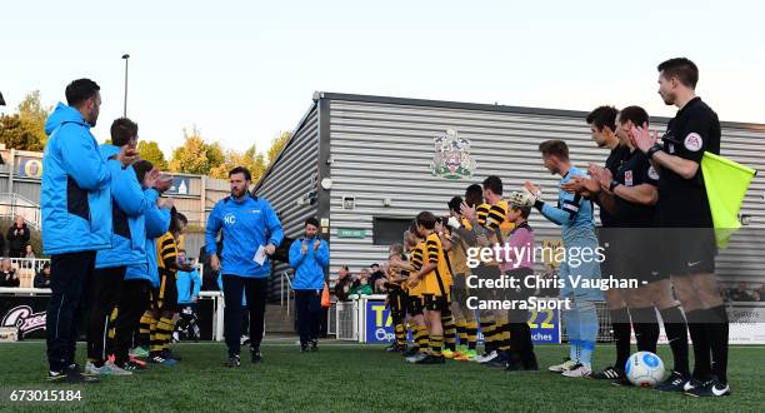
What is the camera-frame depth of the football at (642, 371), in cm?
553.9
